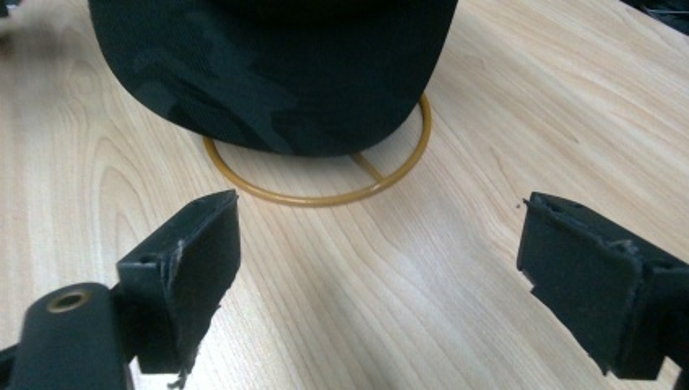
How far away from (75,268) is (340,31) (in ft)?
0.599

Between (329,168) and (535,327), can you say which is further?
(329,168)

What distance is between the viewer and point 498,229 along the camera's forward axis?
0.202 m

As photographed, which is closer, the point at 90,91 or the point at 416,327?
the point at 416,327

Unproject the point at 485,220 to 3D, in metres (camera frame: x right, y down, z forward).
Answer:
(0.082, 0.015, 0.206)

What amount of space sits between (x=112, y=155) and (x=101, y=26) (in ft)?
0.275

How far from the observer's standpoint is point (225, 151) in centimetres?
23.1

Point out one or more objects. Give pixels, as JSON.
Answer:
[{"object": "gold wire stand", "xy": [311, 200]}]

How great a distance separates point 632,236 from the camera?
0.069 metres

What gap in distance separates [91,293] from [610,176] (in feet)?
0.892

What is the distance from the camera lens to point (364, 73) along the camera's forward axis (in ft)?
0.572

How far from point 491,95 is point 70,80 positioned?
0.322 m

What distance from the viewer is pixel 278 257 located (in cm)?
19.1

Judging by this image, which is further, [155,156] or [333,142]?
[155,156]

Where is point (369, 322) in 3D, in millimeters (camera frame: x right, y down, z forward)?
(13, 63, 172)

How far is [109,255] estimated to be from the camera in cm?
18.9

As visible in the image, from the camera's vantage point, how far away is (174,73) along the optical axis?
17.7 cm

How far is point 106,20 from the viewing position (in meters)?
0.173
